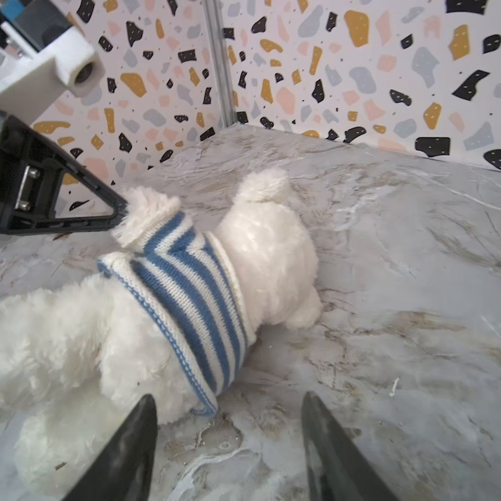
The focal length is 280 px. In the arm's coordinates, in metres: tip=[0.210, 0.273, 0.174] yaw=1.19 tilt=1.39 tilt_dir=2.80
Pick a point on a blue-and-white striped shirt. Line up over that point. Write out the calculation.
Blue-and-white striped shirt: at (178, 275)
Going straight down, the gripper lands: below the image
Error right in the image ≈ -0.038 m
Error up in the image ≈ 0.096 m
Image right, in the arm's axes = (cos(yaw), sin(yaw)) = (cos(1.19), sin(1.19)) = (0.372, 0.928)
Image up, in the arm's axes = (-sin(yaw), cos(yaw)) = (-0.928, 0.372)
Move = error right * image right + error up * image up = -0.038 * (0.372, 0.928) + 0.096 * (-0.928, 0.372) = (-0.103, 0.000) m
New position = tip + move = (0.210, 0.273) + (-0.103, 0.000) = (0.107, 0.273) m
Distance to move = sqrt((-0.103)^2 + 0.000^2) = 0.103 m
Already lined up (within 0.02 m)? 0.103 >= 0.02, so no
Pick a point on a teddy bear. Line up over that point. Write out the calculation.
Teddy bear: at (64, 353)
Going straight down, the gripper lands: below the image
Error right in the image ≈ -0.103 m
Error up in the image ≈ 0.052 m
Image right, in the arm's axes = (cos(yaw), sin(yaw)) = (cos(1.19), sin(1.19)) = (0.372, 0.928)
Image up, in the arm's axes = (-sin(yaw), cos(yaw)) = (-0.928, 0.372)
Move = error right * image right + error up * image up = -0.103 * (0.372, 0.928) + 0.052 * (-0.928, 0.372) = (-0.087, -0.076) m
New position = tip + move = (0.210, 0.273) + (-0.087, -0.076) = (0.123, 0.197) m
Distance to move = sqrt((-0.087)^2 + (-0.076)^2) = 0.116 m
Already lined up (within 0.02 m)? 0.116 >= 0.02, so no
